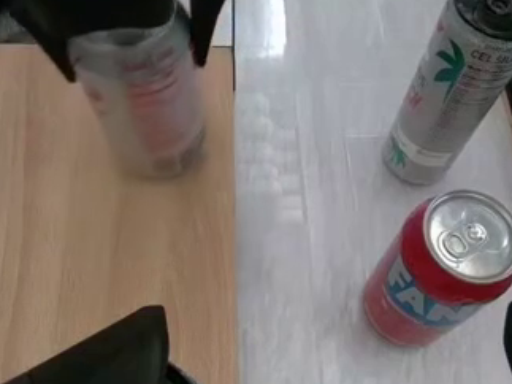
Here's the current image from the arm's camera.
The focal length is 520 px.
Measured from the fingertips, the slim can seen at column 490, row 21 is 0.26 m away.
From the hand's current position, the red can seen at column 444, row 272 is to the right.
Ignoring sideways offset, the red can seen at column 444, row 272 is ahead of the fingertips along the tool axis by 0.15 m.
